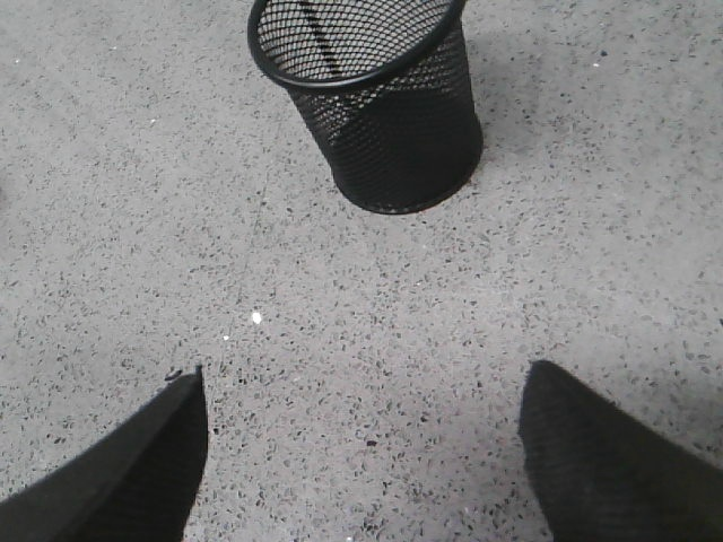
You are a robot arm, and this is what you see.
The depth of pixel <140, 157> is 35.2 cm.
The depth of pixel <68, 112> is 39.5 cm.
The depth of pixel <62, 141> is 38.2 cm.
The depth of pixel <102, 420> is 27.2 cm.
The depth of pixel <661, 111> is 26.4 cm.
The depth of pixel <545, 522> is 20.1 cm.
